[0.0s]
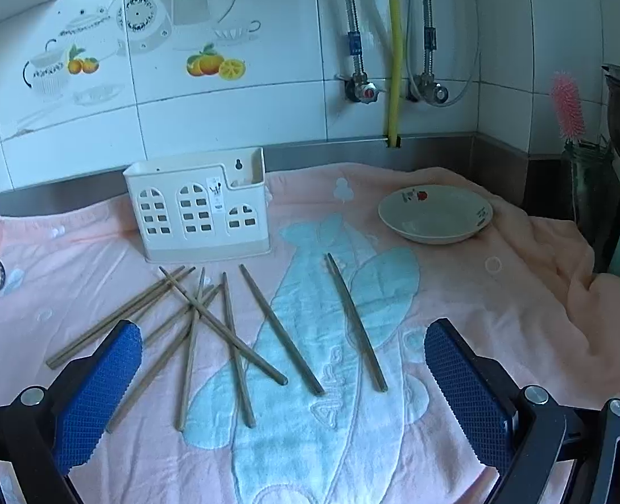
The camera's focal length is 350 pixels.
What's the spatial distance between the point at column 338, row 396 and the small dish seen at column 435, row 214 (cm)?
37
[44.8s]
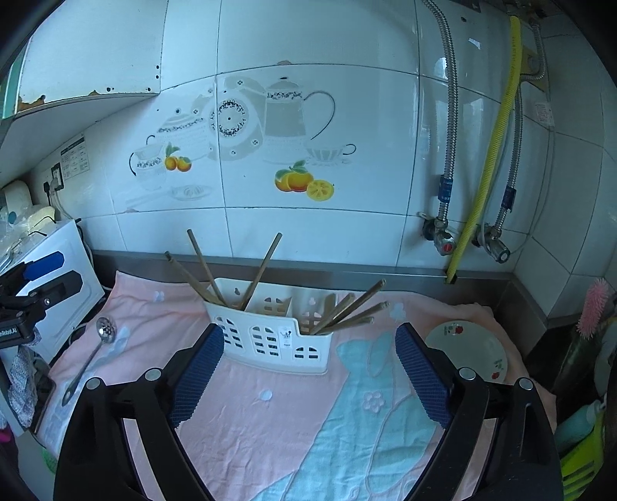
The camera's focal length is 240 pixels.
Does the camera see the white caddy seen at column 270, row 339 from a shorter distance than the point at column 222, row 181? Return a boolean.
true
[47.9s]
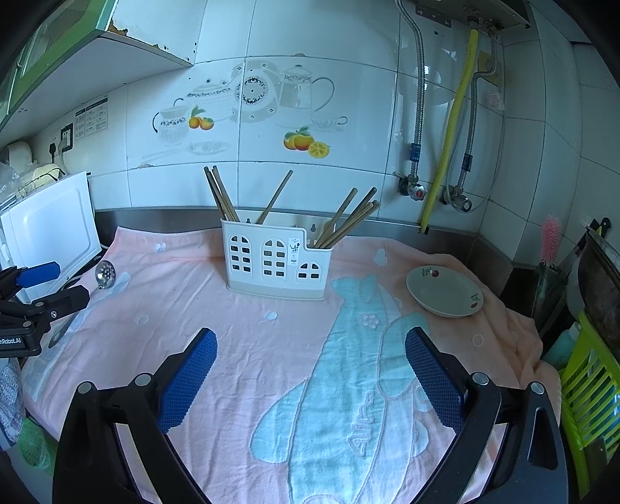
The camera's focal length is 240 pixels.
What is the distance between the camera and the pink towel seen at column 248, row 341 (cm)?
34
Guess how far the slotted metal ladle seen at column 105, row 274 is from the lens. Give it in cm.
39
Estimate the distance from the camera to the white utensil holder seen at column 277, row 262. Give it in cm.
41
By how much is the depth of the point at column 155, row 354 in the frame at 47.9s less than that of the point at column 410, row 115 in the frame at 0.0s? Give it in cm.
32
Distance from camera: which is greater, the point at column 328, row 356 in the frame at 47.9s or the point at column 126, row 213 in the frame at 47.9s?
point at column 126, row 213 in the frame at 47.9s
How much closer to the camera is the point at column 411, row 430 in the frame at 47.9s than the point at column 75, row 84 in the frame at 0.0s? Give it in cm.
24
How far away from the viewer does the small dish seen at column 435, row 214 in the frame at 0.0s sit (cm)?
55
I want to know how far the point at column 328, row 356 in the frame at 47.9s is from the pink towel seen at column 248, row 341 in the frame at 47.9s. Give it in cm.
12
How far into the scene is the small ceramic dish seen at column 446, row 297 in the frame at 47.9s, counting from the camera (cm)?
46
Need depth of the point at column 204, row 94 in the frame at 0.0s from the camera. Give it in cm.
53
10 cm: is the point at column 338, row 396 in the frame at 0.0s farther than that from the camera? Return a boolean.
true
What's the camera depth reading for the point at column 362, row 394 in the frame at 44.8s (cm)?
34
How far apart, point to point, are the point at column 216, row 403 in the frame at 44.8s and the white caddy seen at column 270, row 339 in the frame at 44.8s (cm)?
15
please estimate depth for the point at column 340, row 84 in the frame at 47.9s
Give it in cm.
39
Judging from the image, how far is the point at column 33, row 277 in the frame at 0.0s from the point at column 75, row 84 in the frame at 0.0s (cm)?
35
